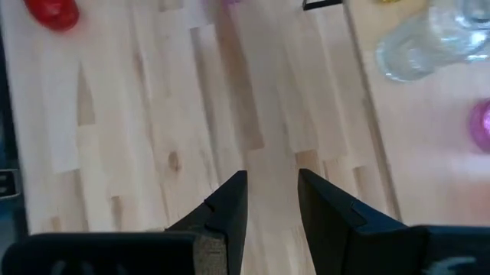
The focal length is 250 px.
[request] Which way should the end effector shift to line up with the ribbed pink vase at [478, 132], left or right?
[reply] right
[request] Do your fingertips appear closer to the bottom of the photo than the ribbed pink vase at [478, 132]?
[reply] yes
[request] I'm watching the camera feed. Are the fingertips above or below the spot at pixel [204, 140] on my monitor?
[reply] below
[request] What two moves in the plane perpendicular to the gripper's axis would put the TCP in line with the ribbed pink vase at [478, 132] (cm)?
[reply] right by 23, down by 3
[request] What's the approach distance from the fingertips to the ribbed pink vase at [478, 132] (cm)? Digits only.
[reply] 15
